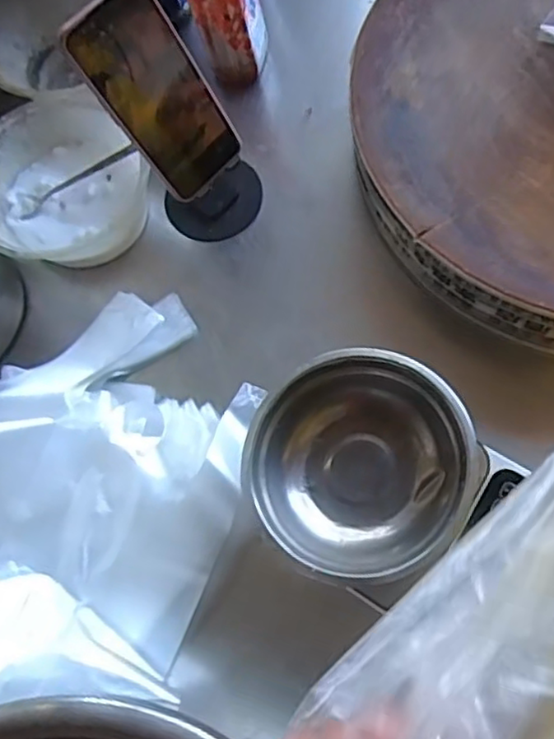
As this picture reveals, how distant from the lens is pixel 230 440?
1.713ft

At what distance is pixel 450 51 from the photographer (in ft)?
1.781

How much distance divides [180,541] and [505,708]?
1.056 ft

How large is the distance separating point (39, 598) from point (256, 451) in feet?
0.632

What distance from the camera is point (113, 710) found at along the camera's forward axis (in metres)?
0.384

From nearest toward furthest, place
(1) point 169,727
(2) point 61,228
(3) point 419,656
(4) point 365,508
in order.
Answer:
1. (3) point 419,656
2. (1) point 169,727
3. (4) point 365,508
4. (2) point 61,228

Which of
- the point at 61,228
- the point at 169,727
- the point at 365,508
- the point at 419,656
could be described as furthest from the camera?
the point at 61,228

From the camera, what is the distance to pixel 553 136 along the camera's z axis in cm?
50.4

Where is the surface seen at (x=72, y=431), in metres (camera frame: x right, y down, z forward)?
(-0.158, 0.047, 0.538)

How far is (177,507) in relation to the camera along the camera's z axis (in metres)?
0.512

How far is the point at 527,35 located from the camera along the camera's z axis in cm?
54.1

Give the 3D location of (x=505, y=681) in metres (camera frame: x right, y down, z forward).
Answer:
(0.085, 0.114, 0.234)

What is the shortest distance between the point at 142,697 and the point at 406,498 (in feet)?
0.720

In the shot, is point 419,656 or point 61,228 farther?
point 61,228

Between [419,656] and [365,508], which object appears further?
[365,508]

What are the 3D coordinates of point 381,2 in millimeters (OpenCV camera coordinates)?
(99, -345, 574)

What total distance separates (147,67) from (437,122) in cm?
23.6

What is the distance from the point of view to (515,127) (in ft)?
1.685

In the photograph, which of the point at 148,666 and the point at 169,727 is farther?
the point at 148,666

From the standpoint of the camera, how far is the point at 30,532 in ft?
1.720

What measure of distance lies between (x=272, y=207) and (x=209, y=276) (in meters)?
0.089

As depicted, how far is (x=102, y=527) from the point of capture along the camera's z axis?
0.521 meters

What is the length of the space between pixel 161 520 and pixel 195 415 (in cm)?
8.6
